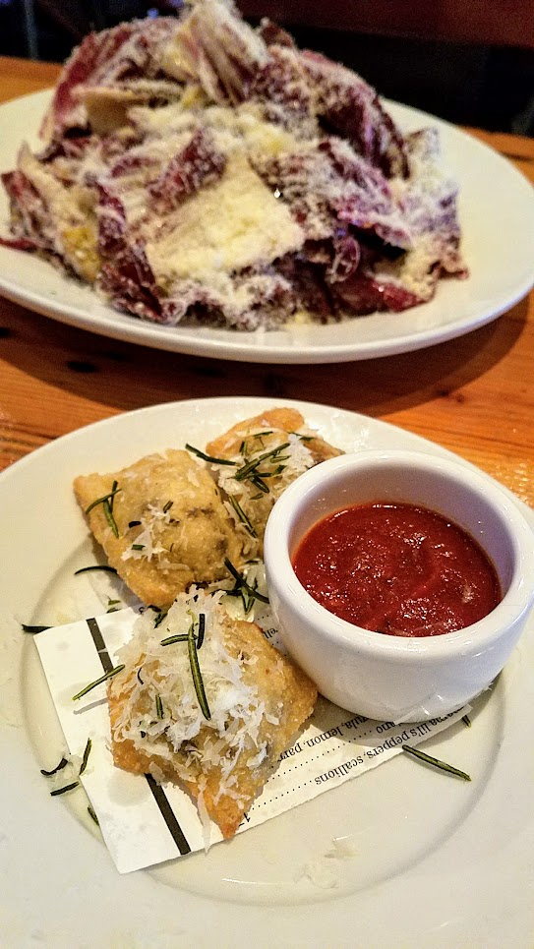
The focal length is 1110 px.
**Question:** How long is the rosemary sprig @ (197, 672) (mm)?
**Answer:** 26

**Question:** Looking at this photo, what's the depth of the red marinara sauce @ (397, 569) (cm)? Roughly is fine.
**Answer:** 32

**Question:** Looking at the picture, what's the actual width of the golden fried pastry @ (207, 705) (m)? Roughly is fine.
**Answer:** 0.05

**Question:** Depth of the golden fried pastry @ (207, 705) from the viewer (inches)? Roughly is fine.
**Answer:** 11

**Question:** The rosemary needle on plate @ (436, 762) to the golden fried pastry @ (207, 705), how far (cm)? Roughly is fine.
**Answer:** 7

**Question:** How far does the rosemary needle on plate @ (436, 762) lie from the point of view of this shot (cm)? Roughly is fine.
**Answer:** 30

